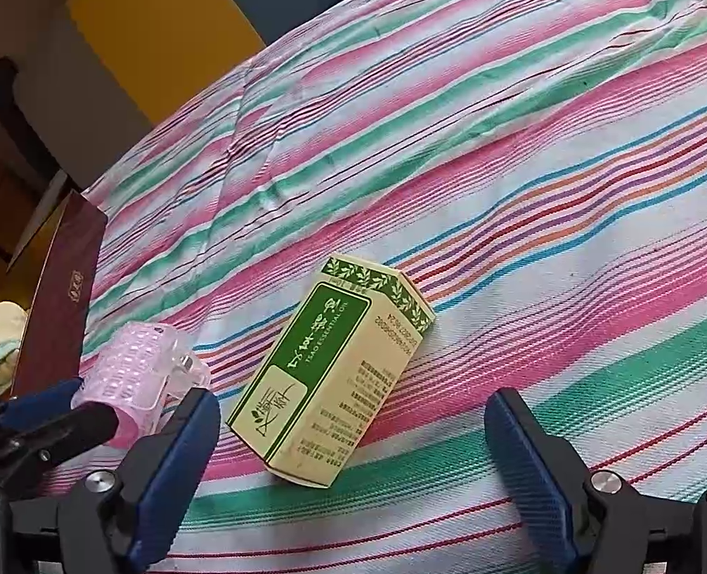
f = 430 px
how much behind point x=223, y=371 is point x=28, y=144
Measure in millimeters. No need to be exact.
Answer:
881 mm
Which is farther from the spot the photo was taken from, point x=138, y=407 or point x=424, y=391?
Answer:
point x=138, y=407
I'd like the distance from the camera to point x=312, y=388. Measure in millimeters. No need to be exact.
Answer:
122 mm
